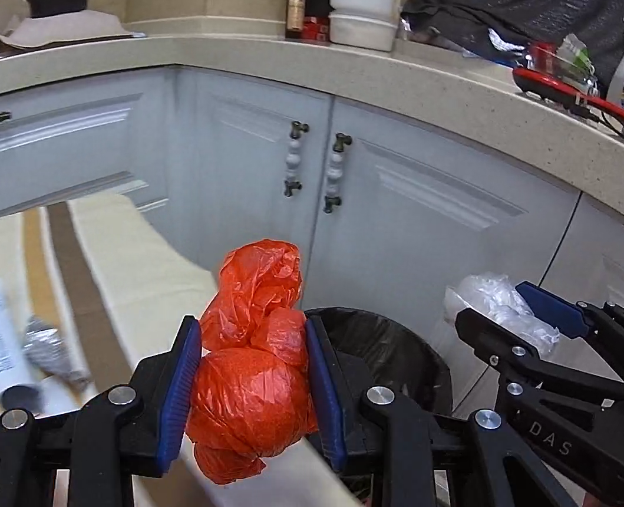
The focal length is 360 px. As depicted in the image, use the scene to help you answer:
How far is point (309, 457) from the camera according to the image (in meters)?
0.179

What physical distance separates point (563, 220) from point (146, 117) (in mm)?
743

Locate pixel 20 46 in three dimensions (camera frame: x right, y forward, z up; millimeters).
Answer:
(-494, 402, 366)

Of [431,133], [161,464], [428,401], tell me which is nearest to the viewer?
[161,464]

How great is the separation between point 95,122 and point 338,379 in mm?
700

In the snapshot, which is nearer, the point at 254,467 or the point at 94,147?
the point at 254,467

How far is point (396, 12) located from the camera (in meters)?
0.794

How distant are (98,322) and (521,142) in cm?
40.7

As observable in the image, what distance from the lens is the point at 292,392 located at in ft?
0.325

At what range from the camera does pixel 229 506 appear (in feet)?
0.483

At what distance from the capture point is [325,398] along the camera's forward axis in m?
0.085

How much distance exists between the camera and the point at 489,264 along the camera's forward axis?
0.412 meters

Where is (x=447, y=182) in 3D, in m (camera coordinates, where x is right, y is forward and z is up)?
(0.165, 0.412, 0.083)

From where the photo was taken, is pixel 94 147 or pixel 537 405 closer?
pixel 537 405

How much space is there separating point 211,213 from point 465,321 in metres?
0.672

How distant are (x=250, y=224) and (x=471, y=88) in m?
0.480

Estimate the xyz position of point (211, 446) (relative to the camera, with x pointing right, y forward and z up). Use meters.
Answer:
(-0.027, 0.092, -0.056)

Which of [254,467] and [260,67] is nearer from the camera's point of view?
[254,467]

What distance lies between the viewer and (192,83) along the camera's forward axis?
0.645 m

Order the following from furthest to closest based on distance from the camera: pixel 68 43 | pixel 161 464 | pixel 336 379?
pixel 68 43 > pixel 336 379 > pixel 161 464

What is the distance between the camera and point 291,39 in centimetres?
82.0

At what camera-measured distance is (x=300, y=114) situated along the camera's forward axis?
0.510m

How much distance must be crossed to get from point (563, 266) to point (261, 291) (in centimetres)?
37.5
